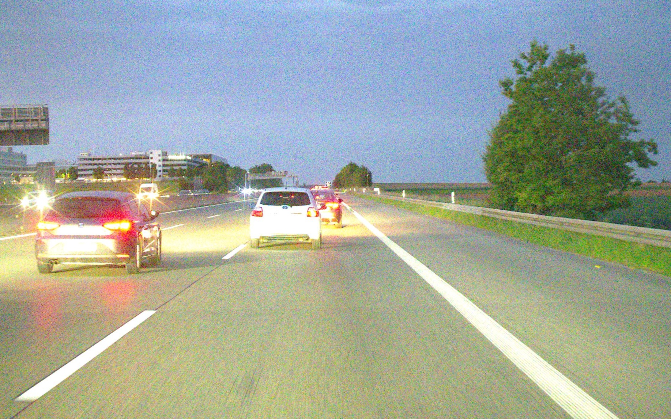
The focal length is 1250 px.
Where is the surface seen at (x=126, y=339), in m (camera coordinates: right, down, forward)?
(-2.10, 1.29, 12.56)

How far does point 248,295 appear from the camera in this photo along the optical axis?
1765 centimetres

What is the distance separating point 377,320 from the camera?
1445cm

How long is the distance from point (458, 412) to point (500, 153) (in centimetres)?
5420

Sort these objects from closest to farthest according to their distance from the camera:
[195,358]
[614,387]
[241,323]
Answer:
1. [614,387]
2. [195,358]
3. [241,323]

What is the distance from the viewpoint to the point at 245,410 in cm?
868

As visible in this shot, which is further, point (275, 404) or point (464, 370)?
point (464, 370)

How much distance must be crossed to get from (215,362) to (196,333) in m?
2.16

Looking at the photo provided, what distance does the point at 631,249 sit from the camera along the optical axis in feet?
83.2

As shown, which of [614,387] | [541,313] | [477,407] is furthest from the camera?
[541,313]

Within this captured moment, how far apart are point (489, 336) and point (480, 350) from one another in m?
1.12

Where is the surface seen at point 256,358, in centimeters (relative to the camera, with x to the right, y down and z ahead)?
(-71, 134, 1135)

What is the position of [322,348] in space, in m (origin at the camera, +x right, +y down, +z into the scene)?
(-0.12, 1.32, 11.94)

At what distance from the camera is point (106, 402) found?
886 centimetres

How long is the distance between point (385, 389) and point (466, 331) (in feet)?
12.8

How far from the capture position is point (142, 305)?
16062mm

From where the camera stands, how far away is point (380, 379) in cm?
1017

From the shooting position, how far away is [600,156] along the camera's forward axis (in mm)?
51614

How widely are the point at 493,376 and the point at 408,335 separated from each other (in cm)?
296

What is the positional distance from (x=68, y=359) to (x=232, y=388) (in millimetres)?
2304

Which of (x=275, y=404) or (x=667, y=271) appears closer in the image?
(x=275, y=404)

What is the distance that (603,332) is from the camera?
521 inches

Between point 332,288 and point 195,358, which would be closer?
point 195,358
